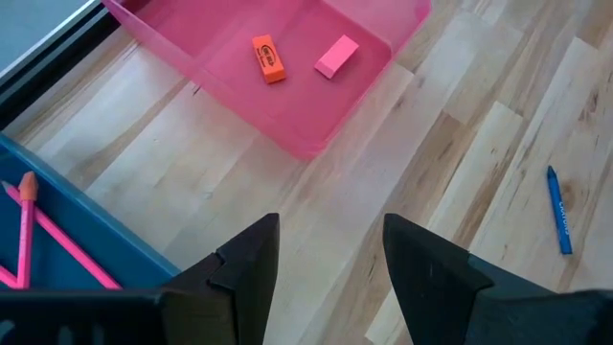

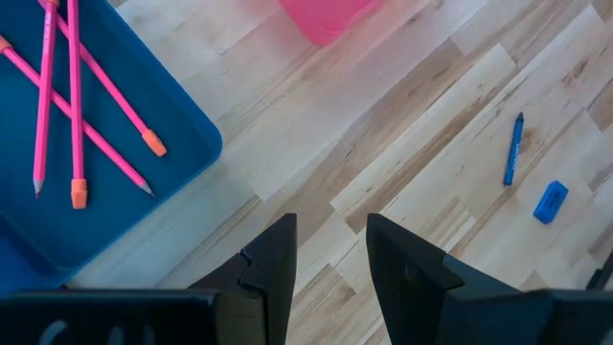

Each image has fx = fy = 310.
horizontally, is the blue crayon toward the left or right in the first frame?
Right

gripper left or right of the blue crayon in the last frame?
Left

